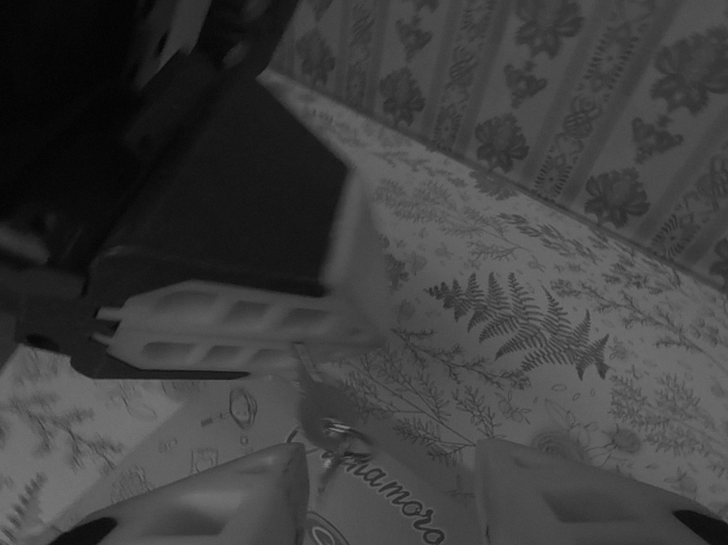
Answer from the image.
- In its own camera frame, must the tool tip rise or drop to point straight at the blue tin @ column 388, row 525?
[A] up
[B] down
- B
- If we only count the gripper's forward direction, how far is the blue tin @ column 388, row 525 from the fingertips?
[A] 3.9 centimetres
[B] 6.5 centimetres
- B
